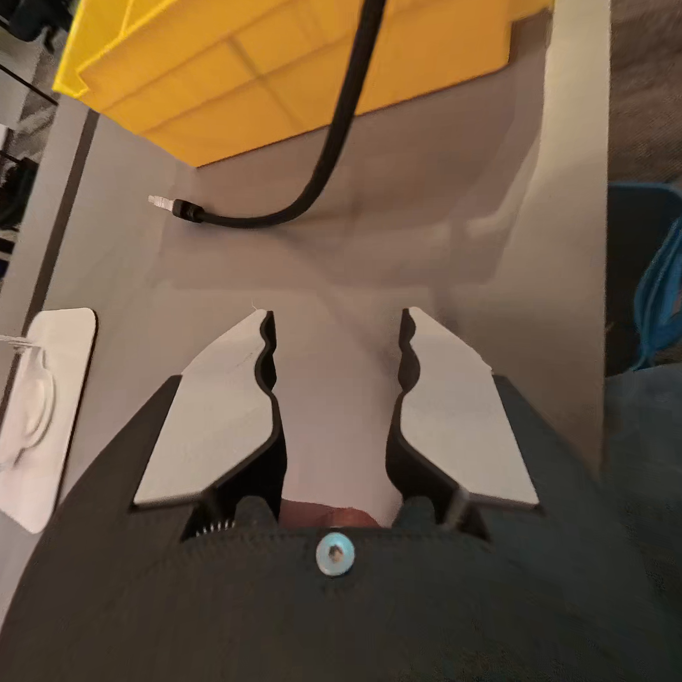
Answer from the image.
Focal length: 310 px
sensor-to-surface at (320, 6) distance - 14.5 cm
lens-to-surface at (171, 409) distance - 7.9 cm
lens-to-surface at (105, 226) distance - 36.2 cm
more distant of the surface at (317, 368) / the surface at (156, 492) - the surface at (317, 368)
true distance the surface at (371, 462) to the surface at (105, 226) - 40.4 cm
